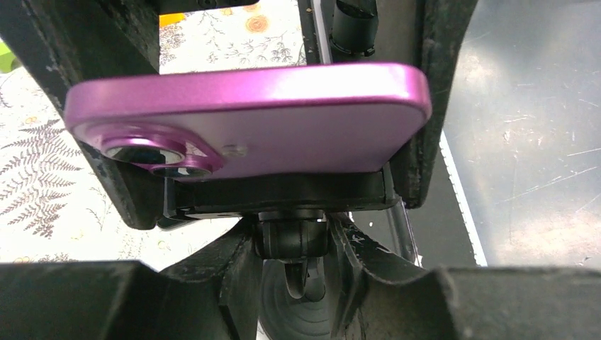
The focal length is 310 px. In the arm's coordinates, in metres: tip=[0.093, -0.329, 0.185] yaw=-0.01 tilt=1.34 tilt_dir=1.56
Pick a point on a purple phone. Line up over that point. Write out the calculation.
Purple phone: at (307, 120)
Going straight down, the gripper lands at: (303, 269)
Gap right in the image ≈ 0.005 m
Gap up in the image ≈ -0.016 m, after correcting for the viewing angle (in raw pixels, the point is above the landing spot)
Image right, in the arm's axes = (cos(yaw), sin(yaw)) = (cos(-0.01), sin(-0.01)) = (1.000, -0.010)
Image up, in the arm's axes = (-sin(yaw), cos(yaw)) = (0.010, 1.000)
Move = gap right · image right + gap up · image up = 0.005 · (1.000, -0.010) + (-0.016) · (0.010, 1.000) = (0.005, -0.016) m
Goal = tip + move = (0.093, -0.329) + (0.005, -0.016) = (0.098, -0.345) m
Distance to move = √(0.005² + (-0.016)²) = 0.017 m
Lined up already (within 0.02 m)? 0.017 < 0.02, so yes
